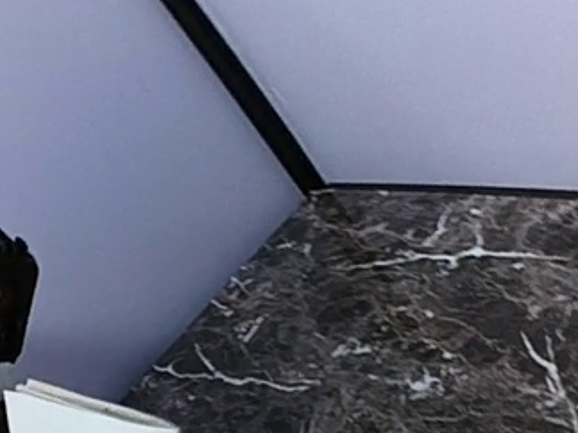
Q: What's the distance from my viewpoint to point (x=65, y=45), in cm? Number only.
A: 75
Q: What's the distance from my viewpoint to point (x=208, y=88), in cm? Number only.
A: 87
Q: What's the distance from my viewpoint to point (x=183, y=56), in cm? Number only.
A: 85
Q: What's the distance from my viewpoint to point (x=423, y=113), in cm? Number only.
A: 69
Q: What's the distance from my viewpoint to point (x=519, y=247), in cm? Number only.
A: 56
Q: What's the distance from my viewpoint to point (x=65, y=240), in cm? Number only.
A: 75
